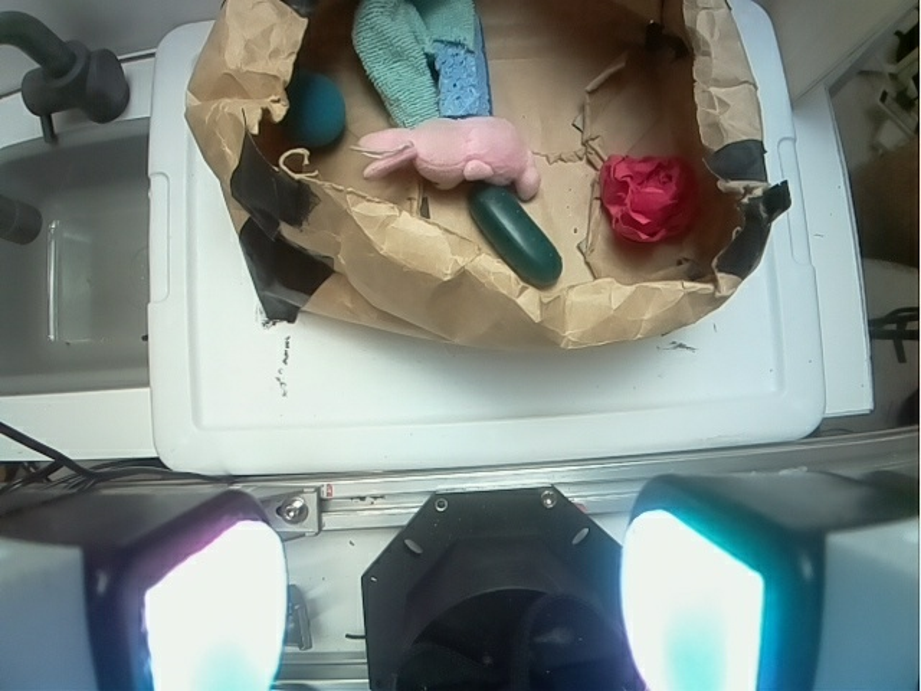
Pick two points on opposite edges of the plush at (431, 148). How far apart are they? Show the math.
Physical size ≈ 10.1 cm
Edges: (360, 139), (534, 161)
Size in pixels = sqrt((534 - 360)^2 + (161 - 139)^2) = 175 px
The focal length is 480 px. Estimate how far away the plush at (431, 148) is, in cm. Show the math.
Distance = focal length * physical size / size in pixels = 480 * 10.1 / 175 = 27.7 cm
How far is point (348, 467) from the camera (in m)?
0.285
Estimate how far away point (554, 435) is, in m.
0.283
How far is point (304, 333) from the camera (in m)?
0.290
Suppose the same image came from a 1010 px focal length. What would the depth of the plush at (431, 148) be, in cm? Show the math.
Distance = focal length * physical size / size in pixels = 1010 * 10.1 / 175 = 58.3 cm
